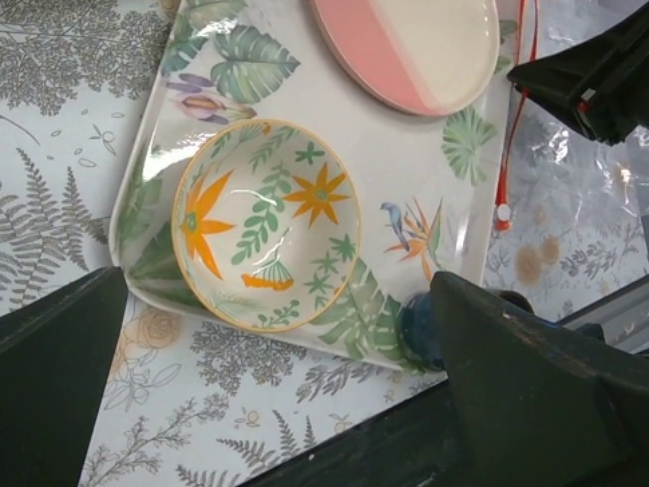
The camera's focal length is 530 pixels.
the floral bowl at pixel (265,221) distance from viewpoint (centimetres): 34.3
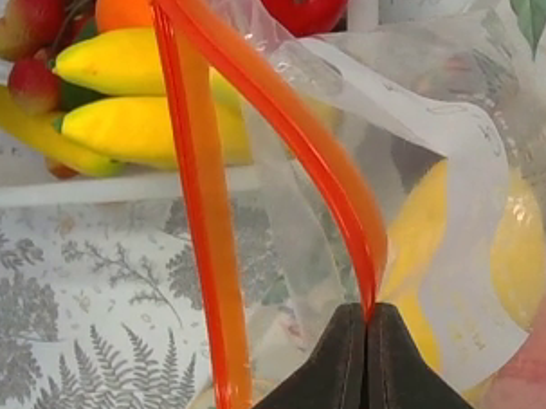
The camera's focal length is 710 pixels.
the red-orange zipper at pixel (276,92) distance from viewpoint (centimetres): 14.7
